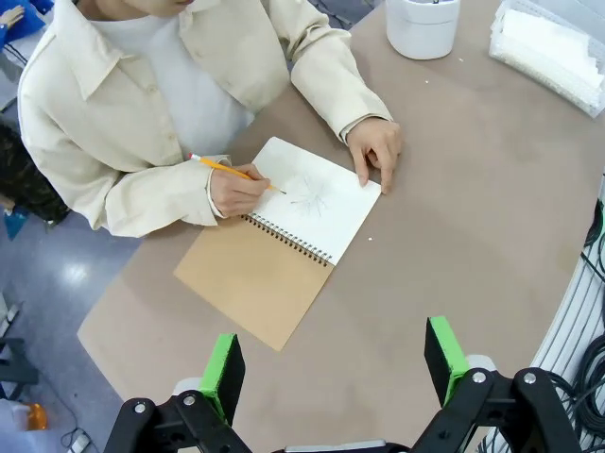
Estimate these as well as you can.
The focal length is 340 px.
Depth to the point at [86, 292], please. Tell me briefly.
1470 millimeters or so.
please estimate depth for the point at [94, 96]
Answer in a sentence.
The point at [94, 96] sits about 378 millimeters away.
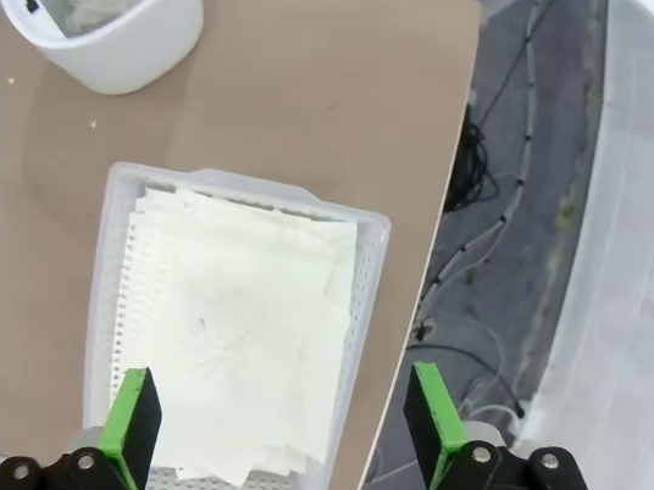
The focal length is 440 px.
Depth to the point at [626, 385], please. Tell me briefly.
1063 millimeters or so.
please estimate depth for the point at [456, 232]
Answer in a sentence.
The point at [456, 232] sits about 1386 millimeters away.
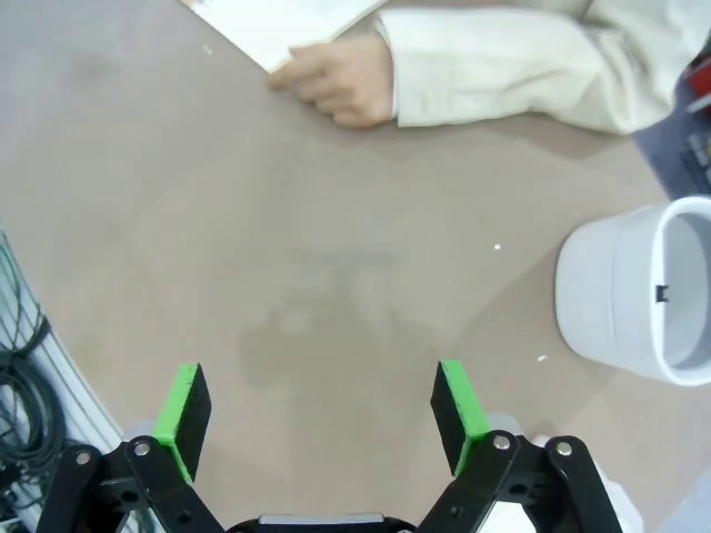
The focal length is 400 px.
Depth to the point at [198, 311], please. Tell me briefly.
330 millimeters or so.
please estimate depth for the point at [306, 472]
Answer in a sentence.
The point at [306, 472] sits about 331 millimeters away.
